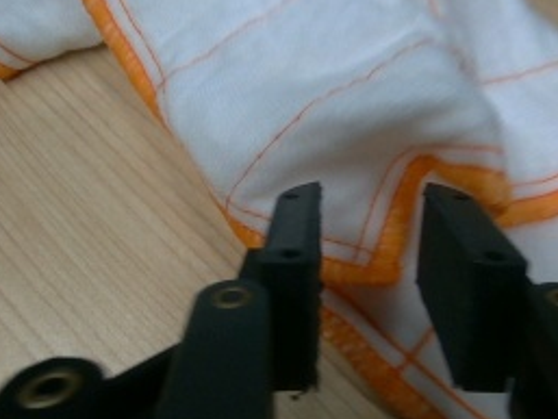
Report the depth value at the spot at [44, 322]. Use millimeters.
132 mm or so.

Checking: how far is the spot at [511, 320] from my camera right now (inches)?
It's 2.7 in away.

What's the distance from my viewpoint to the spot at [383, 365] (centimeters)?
Maybe 10.2 cm.

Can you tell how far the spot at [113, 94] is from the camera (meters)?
That's 0.168 m.

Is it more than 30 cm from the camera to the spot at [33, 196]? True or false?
false

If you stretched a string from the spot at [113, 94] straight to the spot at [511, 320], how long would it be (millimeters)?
roughly 147 mm

